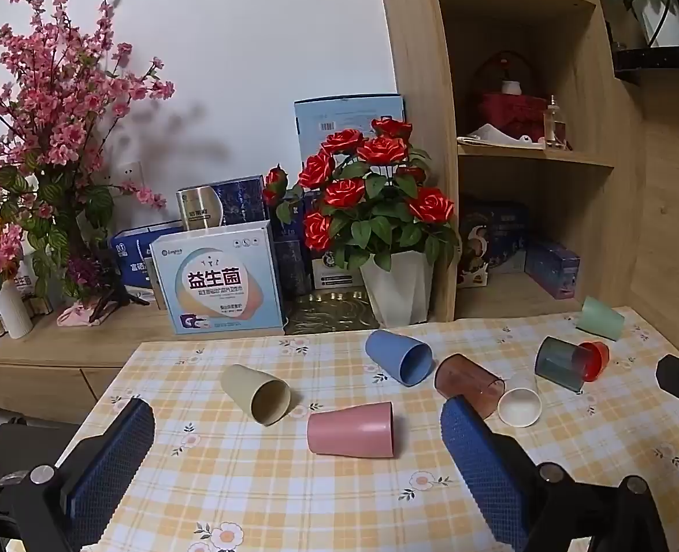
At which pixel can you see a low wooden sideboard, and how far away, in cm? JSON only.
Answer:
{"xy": [55, 352], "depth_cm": 74.1}

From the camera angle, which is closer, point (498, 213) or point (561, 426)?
point (561, 426)

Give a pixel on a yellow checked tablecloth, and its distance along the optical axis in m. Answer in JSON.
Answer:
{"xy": [298, 520], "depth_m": 0.335}

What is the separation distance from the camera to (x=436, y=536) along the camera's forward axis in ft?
0.99

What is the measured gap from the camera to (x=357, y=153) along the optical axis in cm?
55.3

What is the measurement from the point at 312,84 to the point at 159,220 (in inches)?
24.10

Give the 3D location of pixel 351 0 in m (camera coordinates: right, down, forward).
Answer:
(0.062, -0.764, 0.769)

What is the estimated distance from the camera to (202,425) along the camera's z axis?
0.48m

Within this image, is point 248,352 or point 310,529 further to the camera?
point 248,352

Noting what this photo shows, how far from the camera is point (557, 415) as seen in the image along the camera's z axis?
0.44 metres

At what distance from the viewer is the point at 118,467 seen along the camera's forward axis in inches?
2.84

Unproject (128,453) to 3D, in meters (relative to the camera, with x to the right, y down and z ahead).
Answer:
(-0.059, 0.051, 0.079)

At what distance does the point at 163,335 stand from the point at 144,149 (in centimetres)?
56.6

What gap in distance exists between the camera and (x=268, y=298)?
30.82 inches

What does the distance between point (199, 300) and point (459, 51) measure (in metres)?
0.96

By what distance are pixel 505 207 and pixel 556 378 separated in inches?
22.24

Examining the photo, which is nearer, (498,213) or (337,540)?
(337,540)

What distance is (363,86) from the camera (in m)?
0.87

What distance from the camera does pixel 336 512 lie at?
34.4cm

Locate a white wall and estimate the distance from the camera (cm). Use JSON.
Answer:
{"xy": [240, 29], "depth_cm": 79.3}
